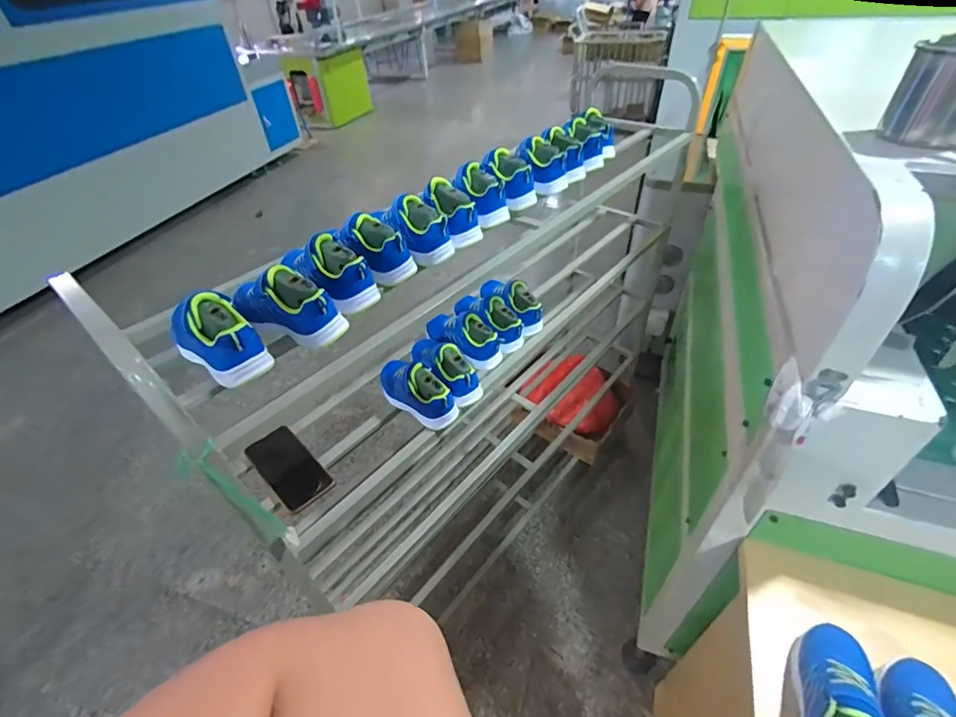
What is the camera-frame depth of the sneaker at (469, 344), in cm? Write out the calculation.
Opposite edges: (434, 317), (500, 361)
True size across the view ~ 15.0 cm
Size in pixels = sqrt((500 - 434)**2 + (361 - 317)**2) = 79 px
Focal length ~ 450 px
Depth = focal length * true size / size in pixels = 450 * 15.0 / 79 = 85.4 cm
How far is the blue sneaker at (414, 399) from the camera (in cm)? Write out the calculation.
Opposite edges: (382, 368), (456, 417)
True size across the view ~ 15.2 cm
Size in pixels = sqrt((456 - 382)**2 + (417 - 368)**2) = 89 px
Depth = focal length * true size / size in pixels = 450 * 15.2 / 89 = 76.9 cm
